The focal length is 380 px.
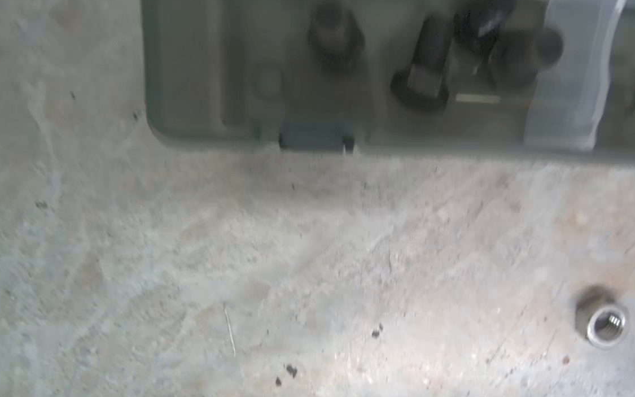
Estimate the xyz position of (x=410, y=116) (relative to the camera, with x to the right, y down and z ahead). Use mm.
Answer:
(44, -35, 171)

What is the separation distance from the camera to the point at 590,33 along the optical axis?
113 millimetres

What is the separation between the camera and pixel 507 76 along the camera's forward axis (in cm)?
15.6

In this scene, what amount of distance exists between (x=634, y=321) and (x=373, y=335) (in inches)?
5.37

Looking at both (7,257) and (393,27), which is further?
(7,257)

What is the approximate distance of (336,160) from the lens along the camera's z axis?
18.0cm

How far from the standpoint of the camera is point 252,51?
17.8 cm

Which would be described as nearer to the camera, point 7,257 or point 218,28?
point 218,28

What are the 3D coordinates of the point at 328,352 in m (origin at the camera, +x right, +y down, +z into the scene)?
(0.007, 0.073, 0.190)

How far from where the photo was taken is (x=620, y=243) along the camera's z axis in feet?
0.536

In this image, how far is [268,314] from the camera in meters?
0.192

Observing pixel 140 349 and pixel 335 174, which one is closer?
pixel 335 174

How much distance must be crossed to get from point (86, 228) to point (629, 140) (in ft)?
0.848

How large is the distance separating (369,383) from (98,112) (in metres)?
0.174

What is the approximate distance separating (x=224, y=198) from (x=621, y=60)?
0.193m

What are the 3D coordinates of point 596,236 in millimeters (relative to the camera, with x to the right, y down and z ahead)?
(139, 17, 165)

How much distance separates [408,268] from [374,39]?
0.100 metres

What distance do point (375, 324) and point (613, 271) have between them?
0.406 feet

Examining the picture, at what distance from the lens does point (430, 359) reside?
183 millimetres

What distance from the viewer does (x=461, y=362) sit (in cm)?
18.1

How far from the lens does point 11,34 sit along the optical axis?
0.637ft
